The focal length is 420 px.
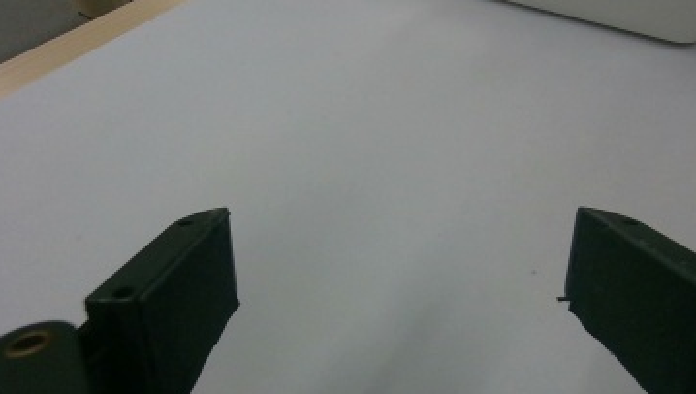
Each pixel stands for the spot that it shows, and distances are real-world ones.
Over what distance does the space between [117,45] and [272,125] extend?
175 mm

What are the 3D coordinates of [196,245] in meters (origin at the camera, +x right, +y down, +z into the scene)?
(-0.029, 0.009, 0.082)

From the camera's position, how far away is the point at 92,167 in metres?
0.25

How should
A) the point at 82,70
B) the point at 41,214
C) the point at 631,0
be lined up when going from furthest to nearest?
the point at 82,70 > the point at 631,0 > the point at 41,214

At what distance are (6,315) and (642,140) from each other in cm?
33.3

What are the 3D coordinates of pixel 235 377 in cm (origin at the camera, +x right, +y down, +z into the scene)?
(-4.4, 7.1, 16.7)

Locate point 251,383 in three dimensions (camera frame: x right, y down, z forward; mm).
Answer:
(-38, 73, 165)

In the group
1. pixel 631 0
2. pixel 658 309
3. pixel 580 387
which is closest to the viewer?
pixel 658 309

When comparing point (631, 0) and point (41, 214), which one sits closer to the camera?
point (41, 214)

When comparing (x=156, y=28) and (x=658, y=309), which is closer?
(x=658, y=309)

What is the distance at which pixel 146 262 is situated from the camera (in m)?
0.07

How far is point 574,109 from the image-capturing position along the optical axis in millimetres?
252

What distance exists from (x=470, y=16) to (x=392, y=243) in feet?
0.74

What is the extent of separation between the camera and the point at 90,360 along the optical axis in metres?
0.06

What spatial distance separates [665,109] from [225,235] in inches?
10.82

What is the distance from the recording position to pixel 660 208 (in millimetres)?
200

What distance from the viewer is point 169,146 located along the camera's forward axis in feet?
0.85

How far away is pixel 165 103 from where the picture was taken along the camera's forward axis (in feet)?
0.94

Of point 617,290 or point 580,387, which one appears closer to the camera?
point 617,290

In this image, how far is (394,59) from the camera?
0.990 ft

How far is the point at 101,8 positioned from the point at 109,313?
2.00m

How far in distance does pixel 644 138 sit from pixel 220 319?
25.0 centimetres

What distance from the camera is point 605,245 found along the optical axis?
0.08m
